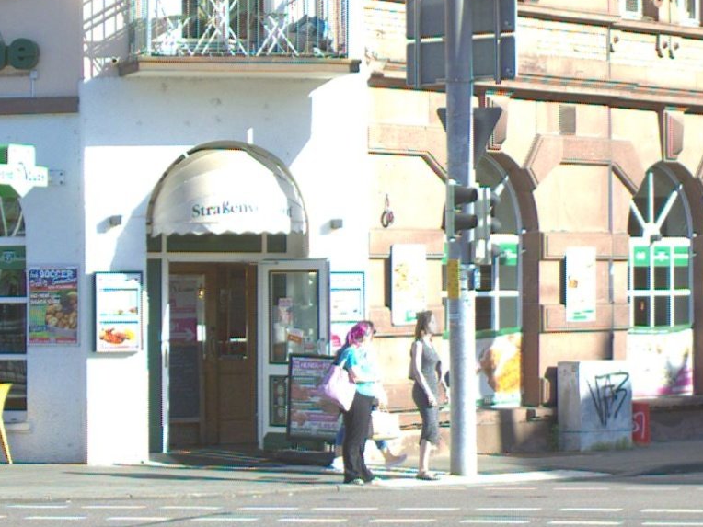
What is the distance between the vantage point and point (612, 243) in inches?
1495

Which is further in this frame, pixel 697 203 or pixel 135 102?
pixel 697 203

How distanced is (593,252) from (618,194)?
3.14 feet

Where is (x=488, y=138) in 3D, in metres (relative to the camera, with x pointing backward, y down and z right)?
(-32.66, -1.29, 1.41)

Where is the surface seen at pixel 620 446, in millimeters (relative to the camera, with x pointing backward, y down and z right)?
(-37222, 2144, 3171)

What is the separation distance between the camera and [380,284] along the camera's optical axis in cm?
3404

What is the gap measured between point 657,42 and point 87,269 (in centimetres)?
912

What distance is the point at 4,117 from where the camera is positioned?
112ft

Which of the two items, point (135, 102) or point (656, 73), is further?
point (656, 73)

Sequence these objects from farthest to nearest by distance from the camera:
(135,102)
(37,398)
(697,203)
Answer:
1. (697,203)
2. (37,398)
3. (135,102)

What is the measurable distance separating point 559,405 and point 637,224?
2.71 metres

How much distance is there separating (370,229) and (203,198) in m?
1.99

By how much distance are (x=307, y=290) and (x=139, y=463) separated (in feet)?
10.6

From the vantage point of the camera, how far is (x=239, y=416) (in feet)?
118

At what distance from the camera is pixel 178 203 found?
33488 millimetres

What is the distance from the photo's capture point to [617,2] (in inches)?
1501

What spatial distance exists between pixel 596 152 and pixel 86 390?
7.50 m

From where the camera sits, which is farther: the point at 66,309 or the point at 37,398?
the point at 37,398

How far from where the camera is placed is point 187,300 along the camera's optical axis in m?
34.1

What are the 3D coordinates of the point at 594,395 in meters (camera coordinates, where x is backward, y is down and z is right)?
(-37.31, 1.54, 2.87)

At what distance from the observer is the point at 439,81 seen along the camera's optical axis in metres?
33.7

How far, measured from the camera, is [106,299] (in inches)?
1323

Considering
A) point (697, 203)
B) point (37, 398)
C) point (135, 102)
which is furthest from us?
point (697, 203)
